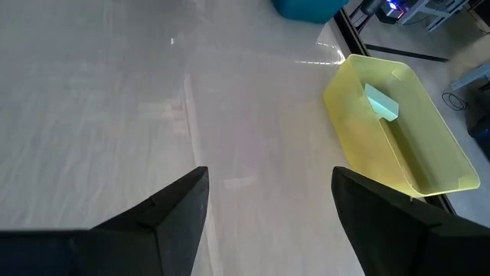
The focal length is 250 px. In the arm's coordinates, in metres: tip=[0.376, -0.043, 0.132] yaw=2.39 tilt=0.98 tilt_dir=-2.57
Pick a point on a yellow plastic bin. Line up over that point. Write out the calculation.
Yellow plastic bin: pixel (398, 131)
Where the gripper would land: (203, 238)
Offset right in the image ≈ 0.279 m
Offset up in the image ≈ 0.167 m
Image right, in the arm's axes = (cos(yaw), sin(yaw)) = (cos(2.39), sin(2.39)) = (-0.731, 0.683)
Image up, in the arm's axes = (-sin(yaw), cos(yaw)) = (-0.683, -0.731)
Move = offset right * image right + offset up * image up = 0.279 * (-0.731, 0.683) + 0.167 * (-0.683, -0.731) = (-0.318, 0.068) m
New position = tip + move = (0.376, -0.043) + (-0.318, 0.068) = (0.058, 0.025) m
Length of the move = sqrt((-0.318)^2 + 0.068^2) = 0.325 m
Lined up before the move (within 0.02 m)? 0.325 >= 0.02, so no
